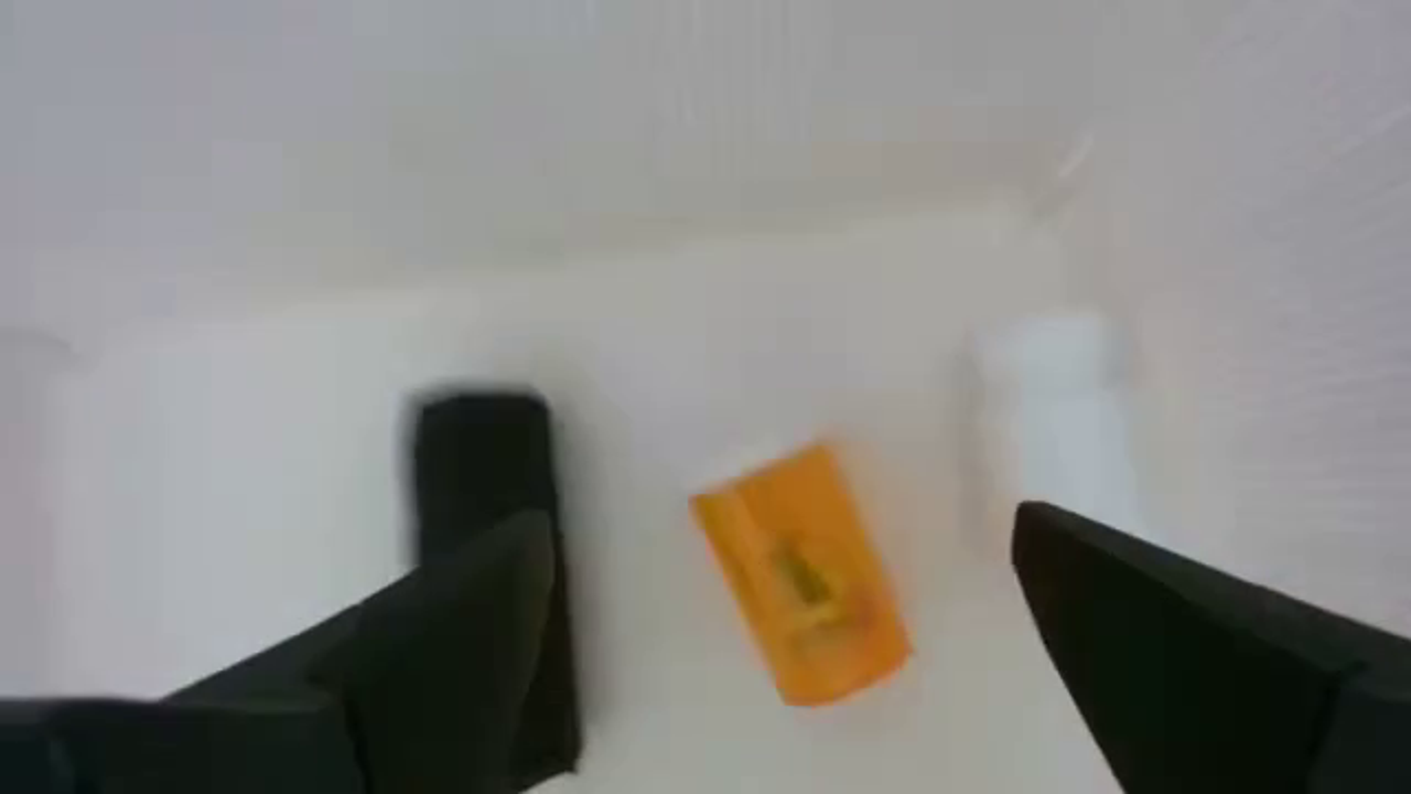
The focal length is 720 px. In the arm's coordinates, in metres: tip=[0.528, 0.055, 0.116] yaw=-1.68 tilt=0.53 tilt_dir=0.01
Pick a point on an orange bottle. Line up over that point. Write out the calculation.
Orange bottle: at (799, 572)
Spot straight below the gripper: (771, 529)
Gap right in the picture ≈ 0.007 m
Gap up in the picture ≈ -0.012 m
Picture right, in the arm's axes = (cos(yaw), sin(yaw)) = (cos(-1.68), sin(-1.68)) = (-0.109, -0.994)
Picture up, in the arm's axes = (-sin(yaw), cos(yaw)) = (0.994, -0.109)
Move = gap right × picture right + gap up × picture up = 0.007 × (-0.109, -0.994) + (-0.012) × (0.994, -0.109) = (-0.013, -0.006) m
Goal = tip + move = (0.528, 0.055) + (-0.013, -0.006) = (0.515, 0.049) m
Distance to move = √((-0.013)² + (-0.006)²) = 0.014 m
Lined up before the move (within 0.02 m)? 0.014 < 0.02, so yes
